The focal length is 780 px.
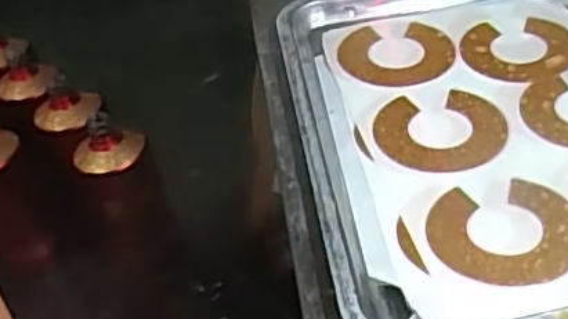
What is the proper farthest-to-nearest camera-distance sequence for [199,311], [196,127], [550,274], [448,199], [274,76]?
[196,127]
[199,311]
[274,76]
[448,199]
[550,274]

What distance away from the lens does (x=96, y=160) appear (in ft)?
2.77

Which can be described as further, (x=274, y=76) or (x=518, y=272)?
(x=274, y=76)

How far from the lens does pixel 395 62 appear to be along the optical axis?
0.56 meters

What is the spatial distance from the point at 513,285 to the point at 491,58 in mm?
214

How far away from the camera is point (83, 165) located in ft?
2.80

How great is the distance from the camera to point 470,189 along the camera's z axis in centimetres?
44.7

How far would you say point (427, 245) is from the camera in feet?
1.36

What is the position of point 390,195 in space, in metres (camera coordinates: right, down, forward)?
(0.061, 0.021, 0.444)

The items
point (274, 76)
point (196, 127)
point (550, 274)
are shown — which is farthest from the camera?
point (196, 127)

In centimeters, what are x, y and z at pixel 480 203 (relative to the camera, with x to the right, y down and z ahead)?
(11.2, 2.6, 43.7)

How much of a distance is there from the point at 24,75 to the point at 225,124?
23.30 inches

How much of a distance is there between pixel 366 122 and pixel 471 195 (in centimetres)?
9.3

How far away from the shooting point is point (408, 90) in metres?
0.53

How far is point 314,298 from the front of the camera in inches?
15.58

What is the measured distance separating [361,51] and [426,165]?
0.14 metres

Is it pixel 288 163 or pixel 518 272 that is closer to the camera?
pixel 518 272

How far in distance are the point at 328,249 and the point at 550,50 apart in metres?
0.25

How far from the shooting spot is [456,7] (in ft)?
1.98

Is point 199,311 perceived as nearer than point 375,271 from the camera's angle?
No

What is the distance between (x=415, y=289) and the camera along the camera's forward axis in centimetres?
38.3

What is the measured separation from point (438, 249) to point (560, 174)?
0.304 ft

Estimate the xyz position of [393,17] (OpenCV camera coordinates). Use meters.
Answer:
(0.085, -0.112, 0.603)
